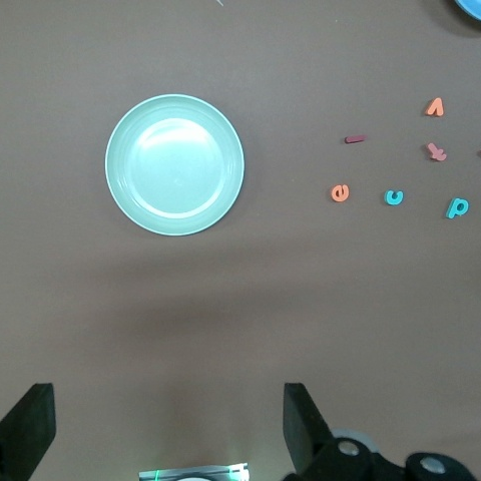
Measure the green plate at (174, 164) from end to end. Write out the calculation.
Actual size ≈ 19.8 cm
Opposite edges: (174, 94), (174, 234)
Apparent size = 234 - 94 = 140 px
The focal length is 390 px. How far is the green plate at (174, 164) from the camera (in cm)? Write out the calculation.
Depth = focal length * actual size / apparent size = 390 * 19.8 / 140 = 55.2 cm
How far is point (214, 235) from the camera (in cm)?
59.9
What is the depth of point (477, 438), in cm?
67.0
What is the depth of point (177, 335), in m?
0.63
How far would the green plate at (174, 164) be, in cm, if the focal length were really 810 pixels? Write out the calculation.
Depth = focal length * actual size / apparent size = 810 * 19.8 / 140 = 114.6 cm
